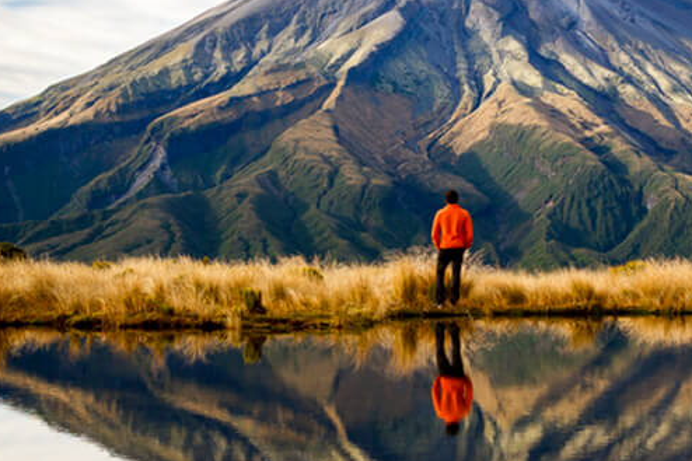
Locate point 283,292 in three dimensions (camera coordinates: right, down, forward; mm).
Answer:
(-974, 986, 16984)

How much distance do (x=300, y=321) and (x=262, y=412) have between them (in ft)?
24.6

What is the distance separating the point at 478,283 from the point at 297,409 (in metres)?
10.8

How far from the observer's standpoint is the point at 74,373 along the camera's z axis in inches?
403

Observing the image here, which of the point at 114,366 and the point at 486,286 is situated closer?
the point at 114,366

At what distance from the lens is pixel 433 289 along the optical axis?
698 inches

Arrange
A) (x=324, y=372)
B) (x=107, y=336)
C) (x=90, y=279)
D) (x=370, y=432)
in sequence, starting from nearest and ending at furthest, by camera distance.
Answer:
1. (x=370, y=432)
2. (x=324, y=372)
3. (x=107, y=336)
4. (x=90, y=279)

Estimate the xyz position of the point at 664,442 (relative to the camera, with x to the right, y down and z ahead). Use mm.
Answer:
(1966, 1310, 6344)

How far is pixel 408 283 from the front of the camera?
693 inches

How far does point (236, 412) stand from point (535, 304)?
434 inches

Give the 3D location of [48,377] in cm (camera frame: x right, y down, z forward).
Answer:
(-270, 135, 997)

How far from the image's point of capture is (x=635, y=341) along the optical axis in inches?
500

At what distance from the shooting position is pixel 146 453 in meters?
6.48

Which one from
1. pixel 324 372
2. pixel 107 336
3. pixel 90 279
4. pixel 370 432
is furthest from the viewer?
pixel 90 279

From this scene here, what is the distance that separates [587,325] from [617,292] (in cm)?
329

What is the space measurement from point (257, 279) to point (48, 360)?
652 cm

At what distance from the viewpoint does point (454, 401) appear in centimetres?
806

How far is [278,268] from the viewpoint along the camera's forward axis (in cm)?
1922

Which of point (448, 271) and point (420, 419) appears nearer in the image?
point (420, 419)

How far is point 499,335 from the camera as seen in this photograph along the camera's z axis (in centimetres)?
1370

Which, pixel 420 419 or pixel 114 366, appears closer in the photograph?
pixel 420 419

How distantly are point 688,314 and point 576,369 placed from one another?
833 cm

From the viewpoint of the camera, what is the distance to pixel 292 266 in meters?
19.5
